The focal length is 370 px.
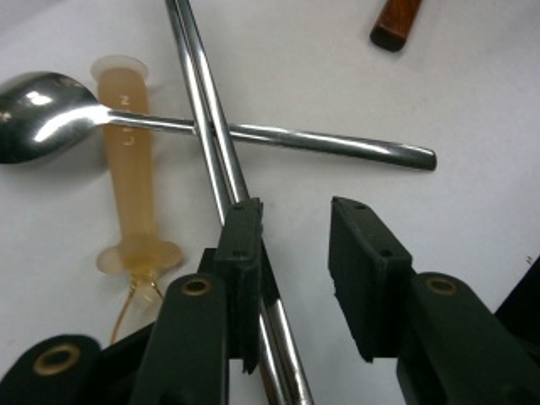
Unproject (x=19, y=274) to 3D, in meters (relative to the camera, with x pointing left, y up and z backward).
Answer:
(0.087, -0.025, -0.125)

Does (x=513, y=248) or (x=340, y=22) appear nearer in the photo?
(x=513, y=248)

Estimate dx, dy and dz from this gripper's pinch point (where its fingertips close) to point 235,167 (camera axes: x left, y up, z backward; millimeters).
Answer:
(19, 18, -1)

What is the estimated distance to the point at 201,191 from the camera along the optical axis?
14.2 centimetres

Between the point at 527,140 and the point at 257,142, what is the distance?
12.6cm

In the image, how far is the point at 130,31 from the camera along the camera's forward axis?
6.33 inches

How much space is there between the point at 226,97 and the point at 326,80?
0.05 meters

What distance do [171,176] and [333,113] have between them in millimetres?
74

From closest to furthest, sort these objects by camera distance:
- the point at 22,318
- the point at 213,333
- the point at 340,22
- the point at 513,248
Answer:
the point at 213,333 < the point at 22,318 < the point at 513,248 < the point at 340,22

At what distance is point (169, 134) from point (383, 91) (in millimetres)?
97

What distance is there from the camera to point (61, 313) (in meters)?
0.12

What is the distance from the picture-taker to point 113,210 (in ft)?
0.45

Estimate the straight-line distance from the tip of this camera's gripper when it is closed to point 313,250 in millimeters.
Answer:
30

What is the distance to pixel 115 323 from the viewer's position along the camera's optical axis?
0.407 feet

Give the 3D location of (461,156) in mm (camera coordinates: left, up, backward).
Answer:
(-84, 20, -161)

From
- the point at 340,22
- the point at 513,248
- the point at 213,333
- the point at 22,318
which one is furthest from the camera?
the point at 340,22

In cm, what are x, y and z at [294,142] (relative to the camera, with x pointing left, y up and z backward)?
(-0.9, 2.3, -14.1)

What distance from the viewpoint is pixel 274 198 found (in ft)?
0.47

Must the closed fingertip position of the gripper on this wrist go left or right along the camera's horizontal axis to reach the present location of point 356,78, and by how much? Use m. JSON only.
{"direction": "right", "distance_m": 0.031}

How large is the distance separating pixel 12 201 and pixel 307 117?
119mm

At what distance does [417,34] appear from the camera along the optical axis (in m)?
0.18

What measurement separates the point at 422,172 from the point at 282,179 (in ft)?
0.20

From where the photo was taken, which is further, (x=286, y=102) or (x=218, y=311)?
(x=286, y=102)

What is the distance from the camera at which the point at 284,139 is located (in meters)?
0.14

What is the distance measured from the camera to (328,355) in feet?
0.42

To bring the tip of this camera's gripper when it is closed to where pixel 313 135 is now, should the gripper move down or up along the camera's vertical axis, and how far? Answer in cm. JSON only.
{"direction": "up", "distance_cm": 3.4}

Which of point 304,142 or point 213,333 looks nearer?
point 213,333
